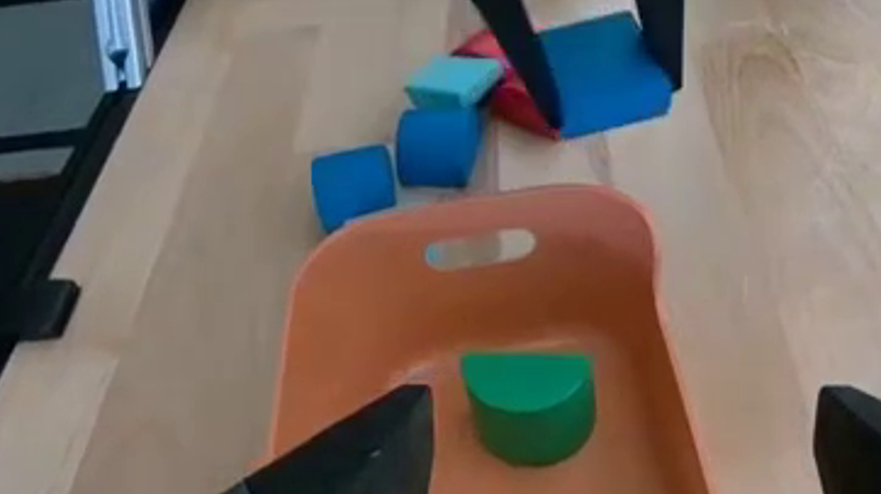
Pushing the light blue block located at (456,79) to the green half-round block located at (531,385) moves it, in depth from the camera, closer
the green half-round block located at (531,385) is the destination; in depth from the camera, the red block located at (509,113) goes closer
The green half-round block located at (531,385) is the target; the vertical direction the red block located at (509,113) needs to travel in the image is down.
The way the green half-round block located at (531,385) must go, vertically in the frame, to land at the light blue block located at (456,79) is up.
